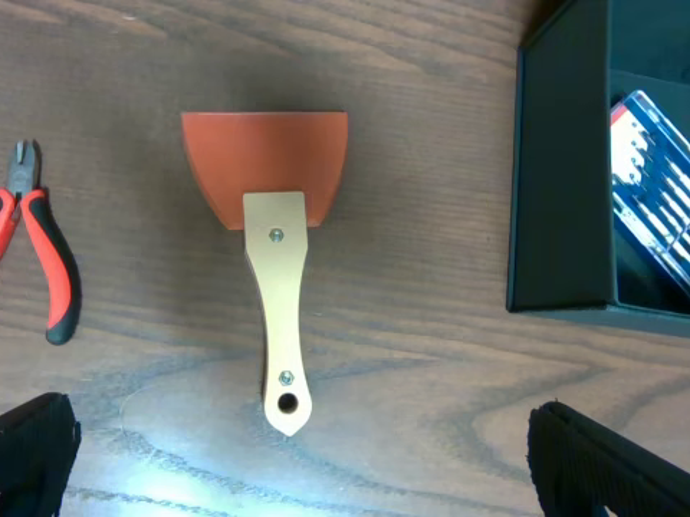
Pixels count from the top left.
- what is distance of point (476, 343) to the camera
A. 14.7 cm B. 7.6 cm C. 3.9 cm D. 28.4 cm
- D
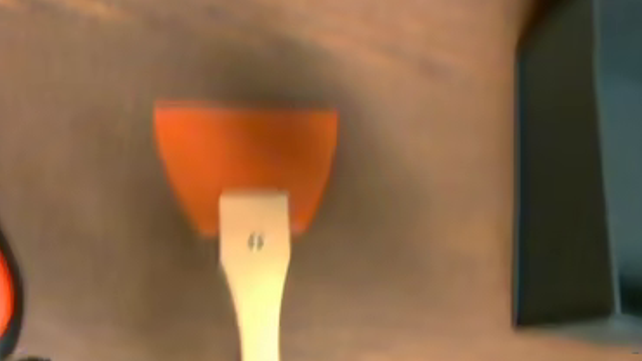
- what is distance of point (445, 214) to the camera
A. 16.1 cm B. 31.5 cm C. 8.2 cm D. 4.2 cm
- B
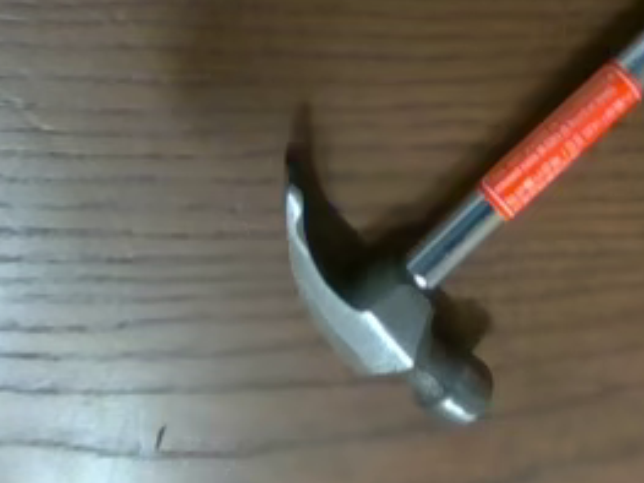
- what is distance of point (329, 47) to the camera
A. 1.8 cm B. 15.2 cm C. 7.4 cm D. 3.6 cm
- B
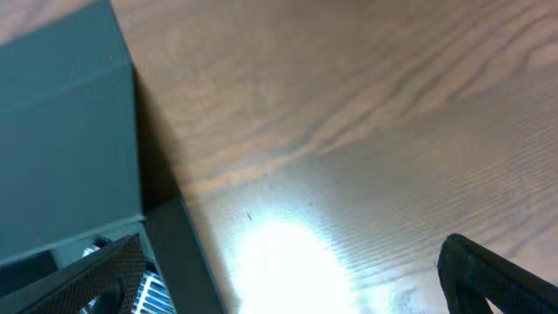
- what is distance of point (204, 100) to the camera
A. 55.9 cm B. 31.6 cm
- B
